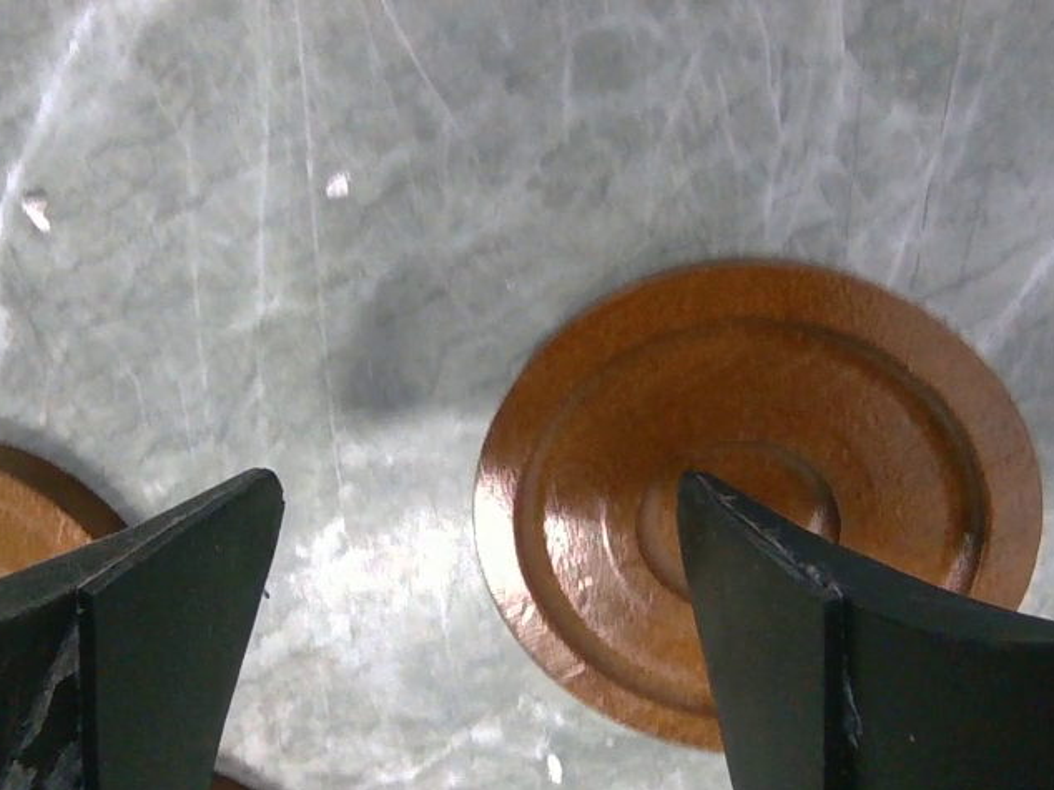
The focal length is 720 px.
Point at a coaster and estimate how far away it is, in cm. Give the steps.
Position in the image: (753, 373)
Opposite edges: (498, 602), (987, 367)
Size in pixels = sqrt((987 - 498)^2 + (602 - 367)^2) = 543 px
Real size: about 11.0 cm
Depth = focal length * real size / size in pixels = 720 * 11.0 / 543 = 14.6 cm
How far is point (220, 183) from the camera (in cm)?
15.7
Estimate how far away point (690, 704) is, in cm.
16.3
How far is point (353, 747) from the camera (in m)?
0.200
